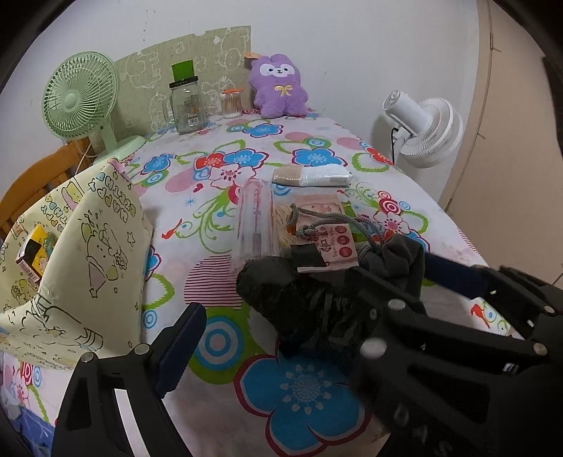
how far apart the surface at (194, 237) and the pink paper pouch @ (327, 239)
I need it in centimeters. Just the number.

13.1

Would you say the pink paper pouch @ (327, 239) sits under 10 centimetres away from the camera?

No

Depth reading at the surface at (413, 194), in centimeters? Just the number.

24.5

Please identify which of the surface at (279, 404) and the surface at (221, 269) is nearest the camera.

surface at (279, 404)

How far is the surface at (311, 158) from me, looking through this camera, in centimeters? Just the number.

30.5

I need to know: is the surface at (129, 279) nearer the camera than the surface at (194, 237) is?

Yes

depth from camera for the surface at (132, 188)
I need it in centimeters. Just the number.

16.5

